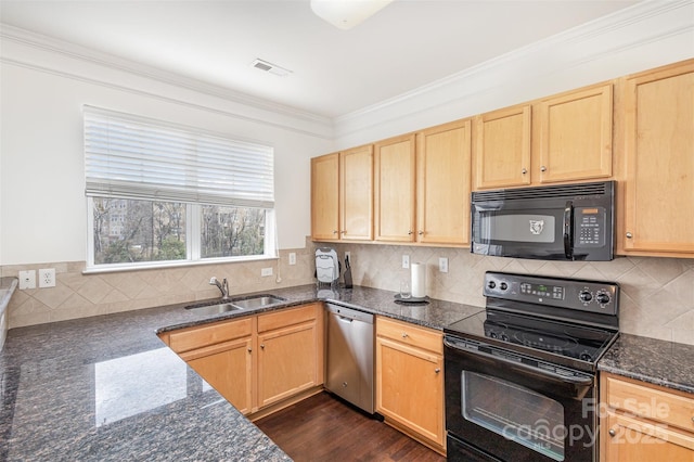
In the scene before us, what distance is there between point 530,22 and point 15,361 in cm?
321

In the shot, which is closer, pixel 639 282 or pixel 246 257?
pixel 639 282

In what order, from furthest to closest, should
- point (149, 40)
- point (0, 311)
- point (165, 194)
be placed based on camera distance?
point (165, 194)
point (149, 40)
point (0, 311)

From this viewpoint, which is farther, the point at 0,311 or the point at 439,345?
the point at 439,345

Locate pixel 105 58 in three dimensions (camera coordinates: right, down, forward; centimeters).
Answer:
(-166, -119, 230)

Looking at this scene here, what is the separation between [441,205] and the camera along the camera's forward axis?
2414 millimetres

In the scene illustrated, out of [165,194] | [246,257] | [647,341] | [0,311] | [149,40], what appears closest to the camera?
[0,311]

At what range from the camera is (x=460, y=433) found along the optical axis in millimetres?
1963

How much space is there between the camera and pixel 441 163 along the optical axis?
2418mm

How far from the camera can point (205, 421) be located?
1.04 metres

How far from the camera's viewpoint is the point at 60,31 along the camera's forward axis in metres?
2.04

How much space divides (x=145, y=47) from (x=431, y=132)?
2.02 m

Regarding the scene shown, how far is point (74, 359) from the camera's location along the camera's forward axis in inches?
61.4

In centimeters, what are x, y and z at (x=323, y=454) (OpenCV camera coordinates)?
(-15, 147, 220)

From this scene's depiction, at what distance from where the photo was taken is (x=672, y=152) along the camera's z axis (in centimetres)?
156

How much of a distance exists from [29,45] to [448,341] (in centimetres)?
314

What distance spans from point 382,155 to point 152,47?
5.86 feet

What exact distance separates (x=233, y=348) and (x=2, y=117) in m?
2.01

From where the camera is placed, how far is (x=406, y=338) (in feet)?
7.54

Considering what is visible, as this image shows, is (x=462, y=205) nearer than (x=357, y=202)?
Yes

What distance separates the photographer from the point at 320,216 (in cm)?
346

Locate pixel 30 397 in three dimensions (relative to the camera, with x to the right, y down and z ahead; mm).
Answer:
(-1123, 591, 1192)

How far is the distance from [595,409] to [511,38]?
6.97 ft
